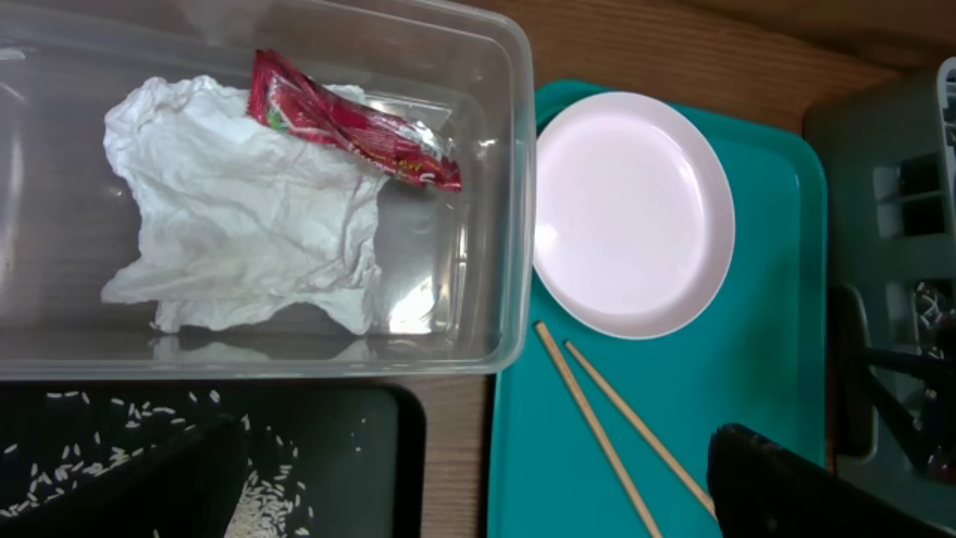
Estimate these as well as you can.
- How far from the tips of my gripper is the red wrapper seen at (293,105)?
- The fingertips are 0.252 m from the red wrapper seen at (293,105).
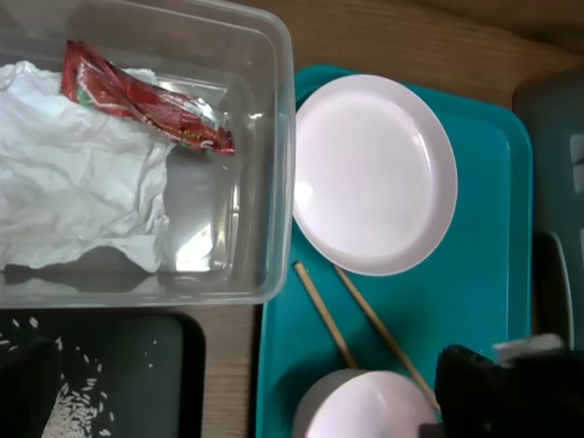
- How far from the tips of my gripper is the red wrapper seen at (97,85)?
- The fingertips are 0.252 m from the red wrapper seen at (97,85).
